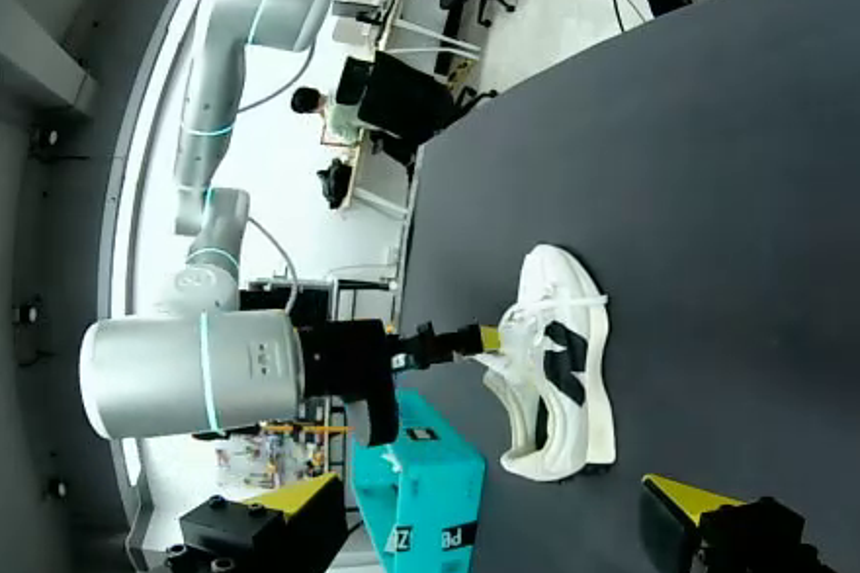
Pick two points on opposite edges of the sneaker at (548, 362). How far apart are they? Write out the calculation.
Physical size ≈ 13.2 cm
Endpoints: (486, 366), (601, 359)
Size in the image = √((601 - 486)² + (366 - 359)²) = 115 px
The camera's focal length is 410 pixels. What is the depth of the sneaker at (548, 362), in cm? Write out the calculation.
Depth = focal length · physical size / size in the image = 410 · 13.2 / 115 = 47.1 cm
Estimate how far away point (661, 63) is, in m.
0.394
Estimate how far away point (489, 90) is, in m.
2.428
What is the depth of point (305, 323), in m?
2.599
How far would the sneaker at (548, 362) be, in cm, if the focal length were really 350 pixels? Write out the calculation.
Depth = focal length · physical size / size in the image = 350 · 13.2 / 115 = 40.2 cm
